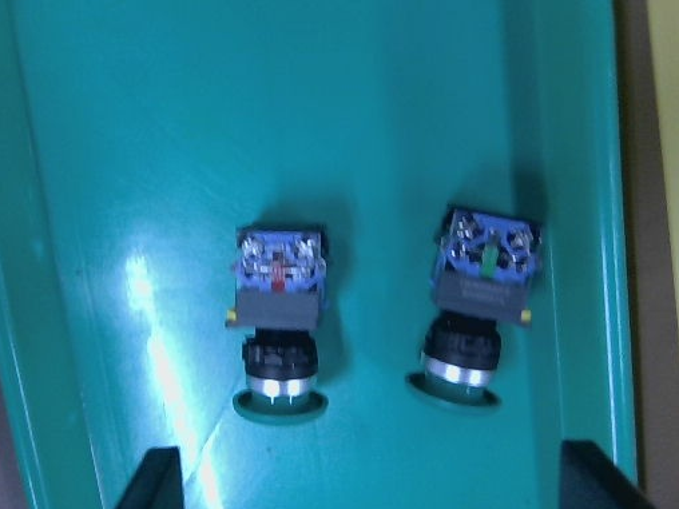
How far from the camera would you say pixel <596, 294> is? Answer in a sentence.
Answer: The camera is separated from pixel <596, 294> by 23.7 cm.
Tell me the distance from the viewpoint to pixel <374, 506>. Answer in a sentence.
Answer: From the lens, pixel <374, 506> is about 28.1 cm away.
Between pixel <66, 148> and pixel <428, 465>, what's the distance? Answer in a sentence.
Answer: Measured in 3D, the distance from pixel <66, 148> to pixel <428, 465> is 20.7 cm.
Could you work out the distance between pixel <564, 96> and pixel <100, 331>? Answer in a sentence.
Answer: Between pixel <564, 96> and pixel <100, 331>, the distance is 21.5 cm.
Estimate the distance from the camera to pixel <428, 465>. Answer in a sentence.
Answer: In camera coordinates, pixel <428, 465> has a depth of 27.6 cm.
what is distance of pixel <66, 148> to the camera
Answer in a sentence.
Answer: The camera depth at pixel <66, 148> is 25.8 cm.
